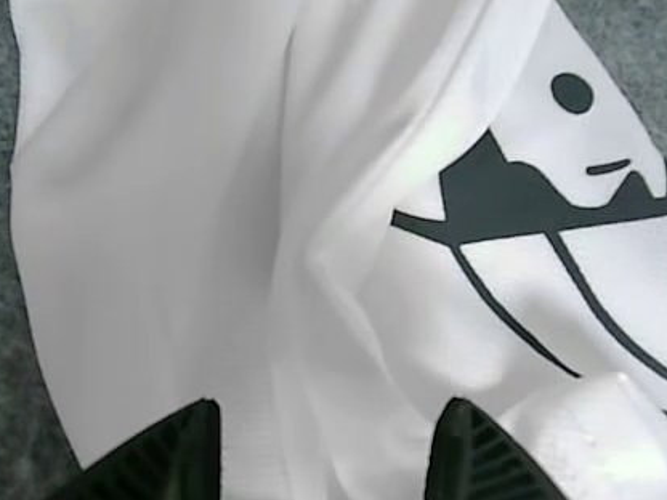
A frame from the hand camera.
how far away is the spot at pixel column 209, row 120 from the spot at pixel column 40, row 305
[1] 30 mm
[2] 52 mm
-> 2
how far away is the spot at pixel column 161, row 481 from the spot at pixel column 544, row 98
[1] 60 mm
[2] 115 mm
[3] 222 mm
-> 2
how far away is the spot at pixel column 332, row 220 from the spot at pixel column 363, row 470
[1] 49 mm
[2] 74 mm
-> 1
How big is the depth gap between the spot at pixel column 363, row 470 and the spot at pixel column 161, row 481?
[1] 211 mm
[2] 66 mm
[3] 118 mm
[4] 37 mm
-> 4
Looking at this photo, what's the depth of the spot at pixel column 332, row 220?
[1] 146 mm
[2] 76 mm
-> 1
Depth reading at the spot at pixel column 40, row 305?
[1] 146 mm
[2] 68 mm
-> 1
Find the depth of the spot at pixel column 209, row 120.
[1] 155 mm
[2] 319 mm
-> 1
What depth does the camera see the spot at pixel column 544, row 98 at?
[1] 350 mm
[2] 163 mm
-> 2
